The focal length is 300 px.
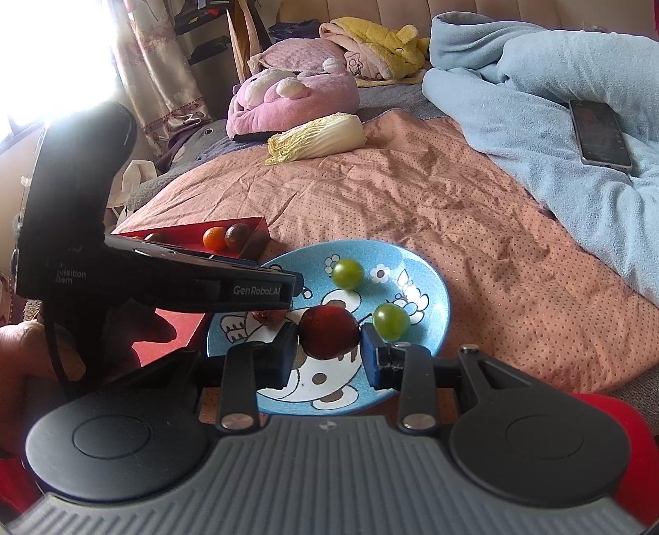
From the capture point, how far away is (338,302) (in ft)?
0.954

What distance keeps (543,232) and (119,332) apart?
0.389m

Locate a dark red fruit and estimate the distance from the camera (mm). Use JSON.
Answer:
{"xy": [328, 332], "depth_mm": 133}

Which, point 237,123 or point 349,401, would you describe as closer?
point 349,401

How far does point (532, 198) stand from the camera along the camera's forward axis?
0.349 meters

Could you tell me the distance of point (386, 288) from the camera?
0.289 meters

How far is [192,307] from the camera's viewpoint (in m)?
0.116

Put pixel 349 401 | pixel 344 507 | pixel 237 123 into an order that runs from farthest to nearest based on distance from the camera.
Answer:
1. pixel 237 123
2. pixel 349 401
3. pixel 344 507

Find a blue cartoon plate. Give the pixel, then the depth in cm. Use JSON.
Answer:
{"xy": [424, 288], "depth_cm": 25.7}

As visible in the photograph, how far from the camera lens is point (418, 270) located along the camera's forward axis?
0.269m

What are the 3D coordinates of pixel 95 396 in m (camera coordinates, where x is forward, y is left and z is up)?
(0.052, 0.056, -0.033)

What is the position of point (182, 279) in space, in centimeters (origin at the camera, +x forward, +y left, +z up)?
(11.1, 5.7, -0.8)

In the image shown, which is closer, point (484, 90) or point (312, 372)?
point (312, 372)

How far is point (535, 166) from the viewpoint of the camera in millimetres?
301

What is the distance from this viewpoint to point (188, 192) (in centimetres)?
59.4

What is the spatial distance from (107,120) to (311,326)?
11.9cm

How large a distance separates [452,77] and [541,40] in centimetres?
21.1

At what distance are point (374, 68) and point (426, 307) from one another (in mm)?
1189

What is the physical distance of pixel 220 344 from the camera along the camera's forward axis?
0.802ft
